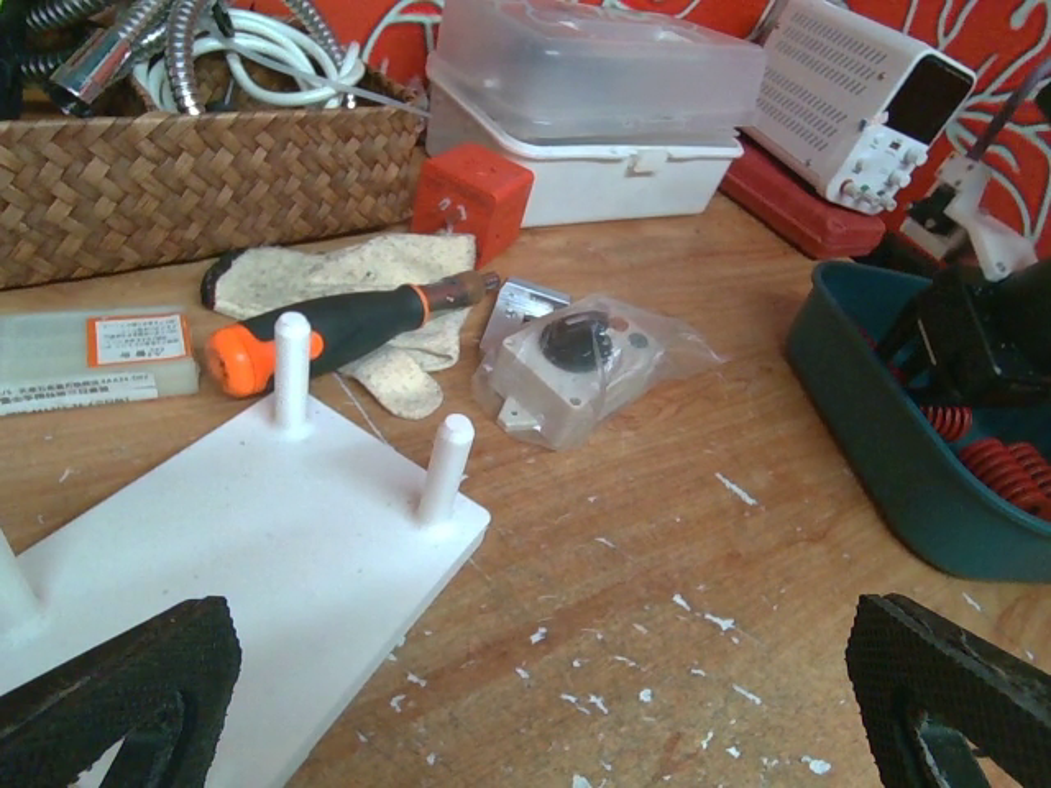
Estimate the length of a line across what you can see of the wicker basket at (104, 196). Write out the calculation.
Actual size ~ 7.6 cm
Edge pixels: (206, 116), (213, 253)
Size in pixels = sqrt((213 - 206)**2 + (253 - 116)**2) = 137 px
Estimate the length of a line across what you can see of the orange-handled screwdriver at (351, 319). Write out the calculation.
Actual size ~ 3.2 cm
Edge pixels: (344, 294), (363, 355)
Size in pixels = sqrt((363 - 344)**2 + (355 - 294)**2) = 64 px
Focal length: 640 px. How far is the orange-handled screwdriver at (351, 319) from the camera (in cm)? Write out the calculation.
Distance from the camera = focal length * actual size / size in pixels = 640 * 3.2 / 64 = 32.0 cm
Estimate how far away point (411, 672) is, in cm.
24.1
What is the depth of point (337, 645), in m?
0.226
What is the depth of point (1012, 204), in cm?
61.5
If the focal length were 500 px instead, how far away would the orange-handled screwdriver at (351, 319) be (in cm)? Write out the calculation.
Distance from the camera = focal length * actual size / size in pixels = 500 * 3.2 / 64 = 25.0 cm
